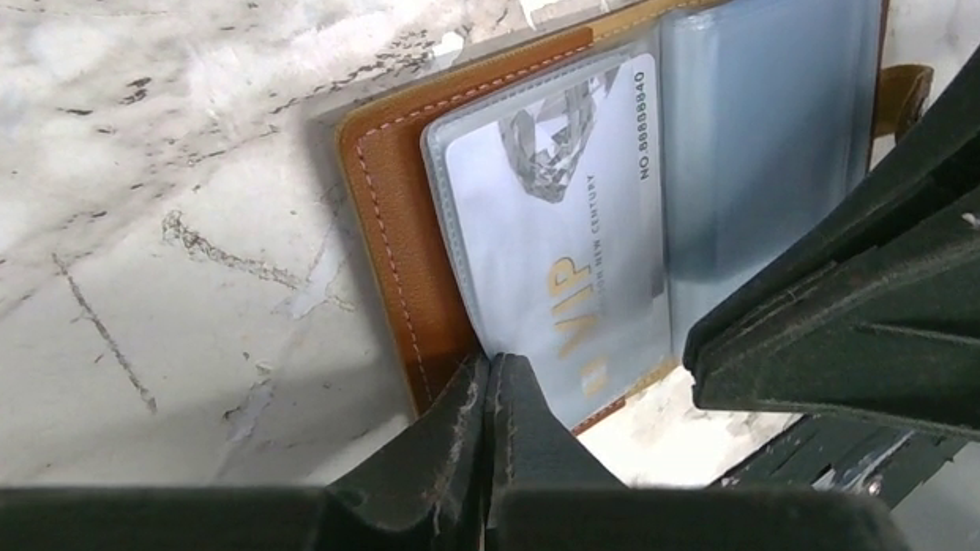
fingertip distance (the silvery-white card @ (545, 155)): 47 millimetres
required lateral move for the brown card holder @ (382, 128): left
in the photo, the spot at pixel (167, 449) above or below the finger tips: below
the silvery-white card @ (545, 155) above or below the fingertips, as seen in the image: above
